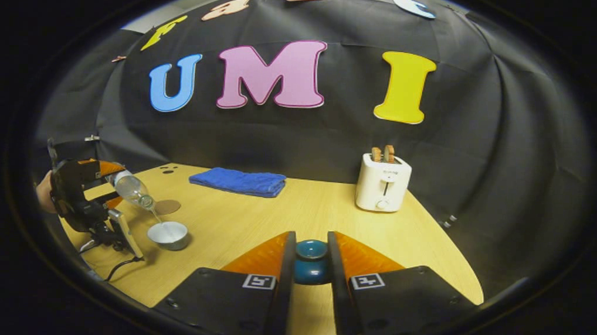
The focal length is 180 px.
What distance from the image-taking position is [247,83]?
50.9 centimetres

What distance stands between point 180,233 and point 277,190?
33.9 centimetres

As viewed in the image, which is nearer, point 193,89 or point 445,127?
point 445,127

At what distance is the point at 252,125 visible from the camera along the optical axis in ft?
1.945

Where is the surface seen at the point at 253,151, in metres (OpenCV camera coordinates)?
(-0.167, -0.069, 0.644)

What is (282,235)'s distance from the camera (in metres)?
0.137

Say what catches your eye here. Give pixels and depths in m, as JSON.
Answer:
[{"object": "folded blue towel", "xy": [239, 181], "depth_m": 0.589}, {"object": "dark teal teacup lid", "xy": [311, 262], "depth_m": 0.109}, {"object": "white toaster", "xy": [383, 181], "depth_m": 0.393}, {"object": "table", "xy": [298, 215], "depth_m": 0.414}]

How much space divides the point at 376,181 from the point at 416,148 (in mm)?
267

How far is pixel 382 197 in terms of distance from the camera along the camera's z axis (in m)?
0.406

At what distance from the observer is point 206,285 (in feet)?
0.172

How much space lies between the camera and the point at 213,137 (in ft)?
2.124

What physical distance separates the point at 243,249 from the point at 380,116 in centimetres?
54.6

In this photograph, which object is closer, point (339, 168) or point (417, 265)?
point (417, 265)

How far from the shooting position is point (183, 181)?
1.902 ft

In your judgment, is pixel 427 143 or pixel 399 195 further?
pixel 427 143

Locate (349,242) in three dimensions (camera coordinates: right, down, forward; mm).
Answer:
(39, 65, 120)

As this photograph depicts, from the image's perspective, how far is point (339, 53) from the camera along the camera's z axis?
1.359ft

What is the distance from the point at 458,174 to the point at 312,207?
0.608 m
